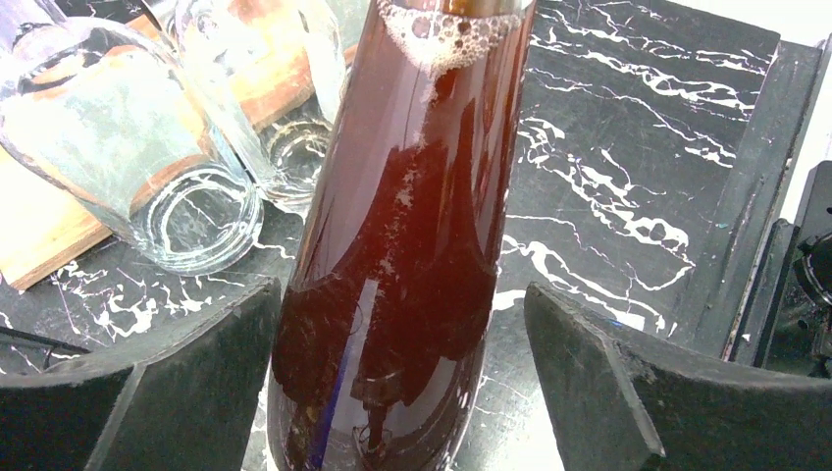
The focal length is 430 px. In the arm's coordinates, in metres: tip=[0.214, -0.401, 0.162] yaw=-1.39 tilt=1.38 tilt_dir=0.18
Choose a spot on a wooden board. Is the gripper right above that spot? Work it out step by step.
Wooden board: pixel (50, 231)
Going straight down, the gripper lands at: (401, 290)
Gap right in the image ≈ -0.278 m
Gap up in the image ≈ 0.106 m
Image right, in the arm's axes = (cos(yaw), sin(yaw)) = (cos(-1.39), sin(-1.39)) = (0.180, -0.984)
Image up, in the arm's axes = (-sin(yaw), cos(yaw)) = (0.984, 0.180)
Move = gap right · image right + gap up · image up = -0.278 · (0.180, -0.984) + 0.106 · (0.984, 0.180) = (0.054, 0.293) m
New position = tip + move = (0.214, -0.401) + (0.054, 0.293) = (0.268, -0.108) m
Distance to move = √(0.054² + 0.293²) = 0.298 m
Lined up (within 0.02 m)? 0.298 ≥ 0.02, so no
